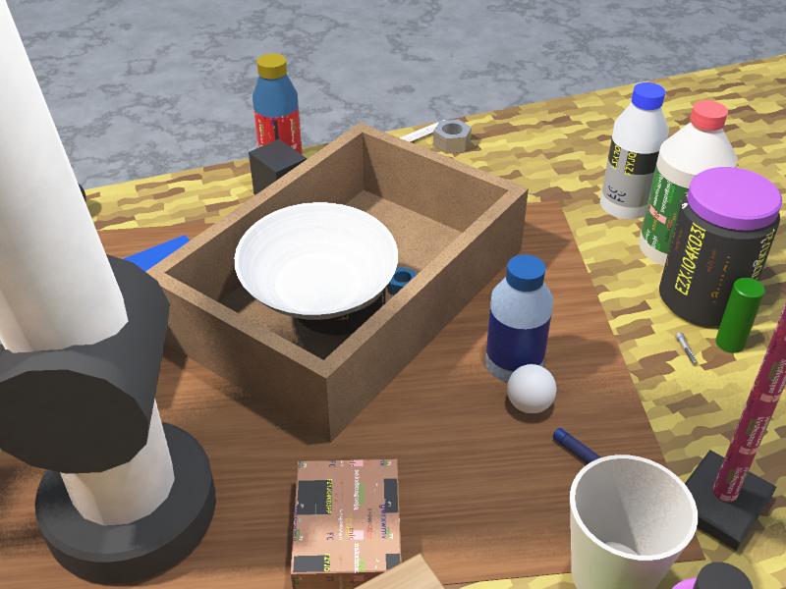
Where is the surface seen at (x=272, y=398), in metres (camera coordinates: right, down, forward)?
(-0.098, 0.085, 0.739)

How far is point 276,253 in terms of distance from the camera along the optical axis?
812 millimetres

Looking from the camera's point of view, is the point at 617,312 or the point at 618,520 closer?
the point at 618,520

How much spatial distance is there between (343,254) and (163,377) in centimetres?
19.1

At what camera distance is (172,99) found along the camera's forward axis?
2366 mm

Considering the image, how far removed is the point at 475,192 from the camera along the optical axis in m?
0.877

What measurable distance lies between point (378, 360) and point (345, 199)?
0.269m

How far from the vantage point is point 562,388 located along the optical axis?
76.4cm

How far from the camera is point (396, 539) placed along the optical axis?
24.59 inches

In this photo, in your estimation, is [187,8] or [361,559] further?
[187,8]

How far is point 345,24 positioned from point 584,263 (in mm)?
1995

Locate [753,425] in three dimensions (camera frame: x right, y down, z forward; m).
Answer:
(0.240, 0.088, 0.605)

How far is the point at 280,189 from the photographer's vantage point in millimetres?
849

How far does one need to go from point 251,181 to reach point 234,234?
188 mm

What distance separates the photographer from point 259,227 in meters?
0.803

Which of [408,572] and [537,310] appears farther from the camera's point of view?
[537,310]

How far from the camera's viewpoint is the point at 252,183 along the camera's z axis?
0.963 m
